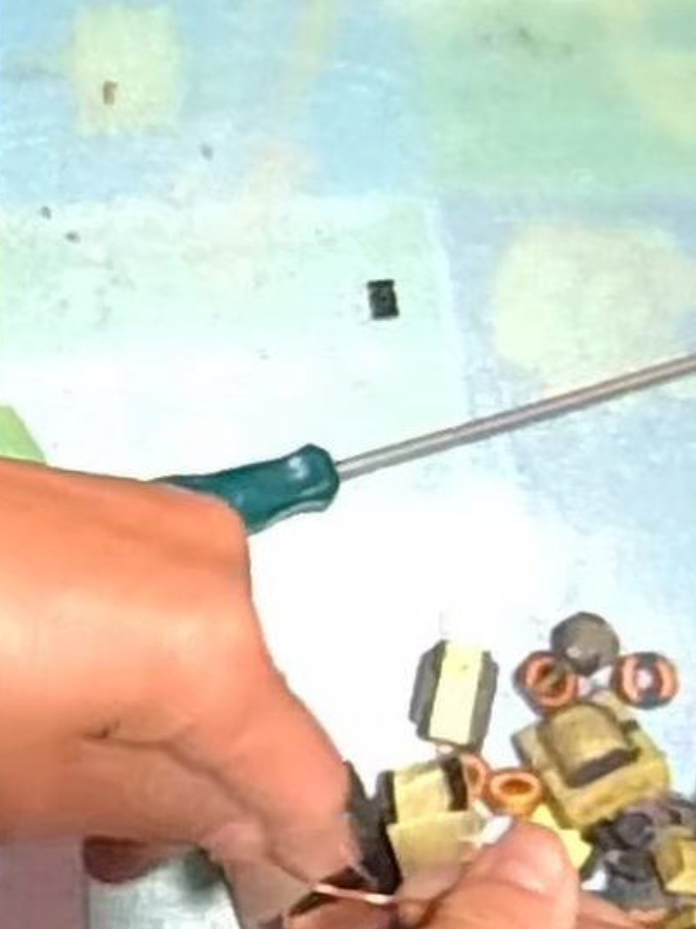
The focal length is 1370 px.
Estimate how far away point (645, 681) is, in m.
0.447
